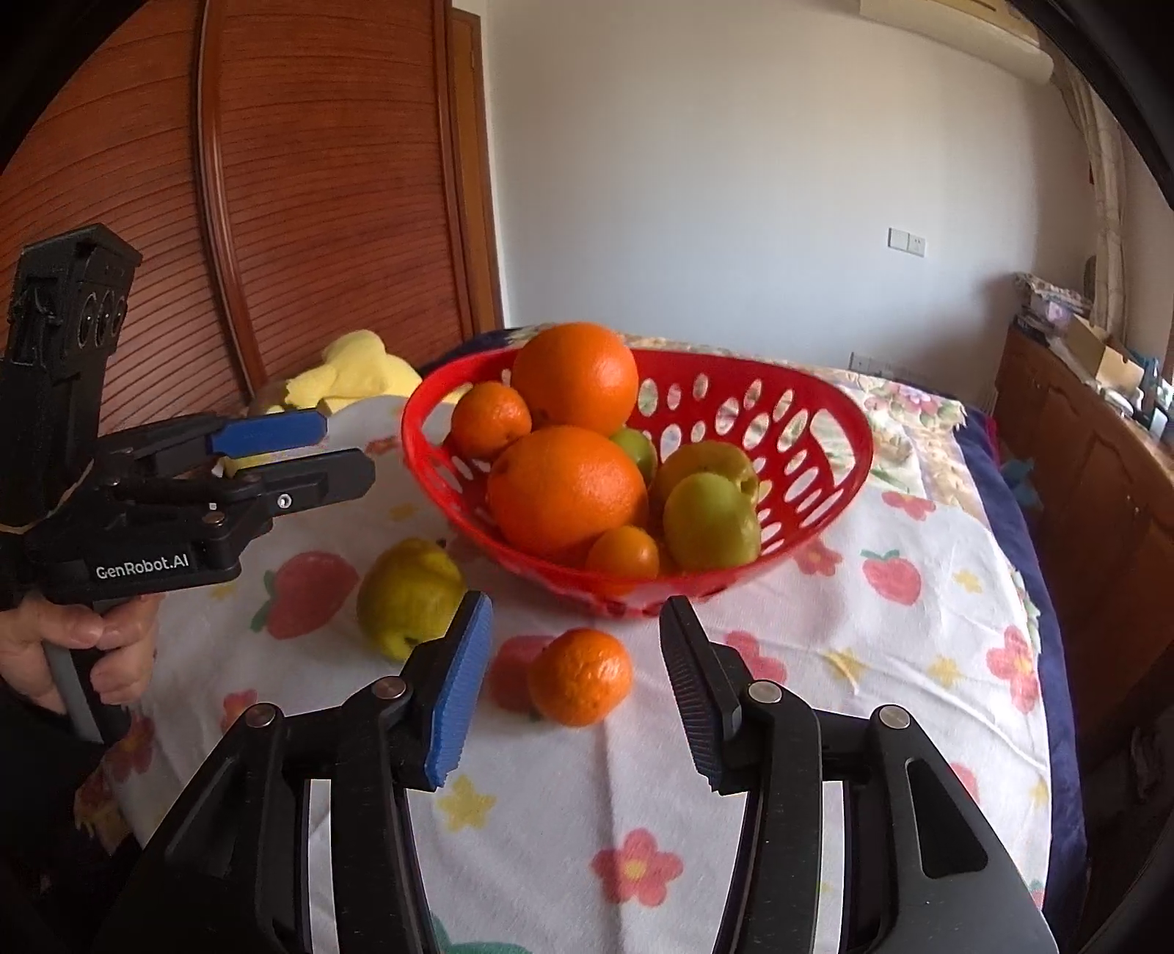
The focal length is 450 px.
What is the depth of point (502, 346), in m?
1.277
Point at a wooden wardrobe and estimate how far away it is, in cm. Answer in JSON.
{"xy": [271, 153], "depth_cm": 54.7}
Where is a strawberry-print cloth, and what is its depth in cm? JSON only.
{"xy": [560, 839], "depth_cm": 14.2}
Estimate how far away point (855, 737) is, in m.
0.062
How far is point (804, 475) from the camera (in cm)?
24.4
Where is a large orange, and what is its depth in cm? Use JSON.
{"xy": [577, 376], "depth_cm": 25.0}
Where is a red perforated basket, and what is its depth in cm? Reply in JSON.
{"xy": [805, 435], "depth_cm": 25.0}
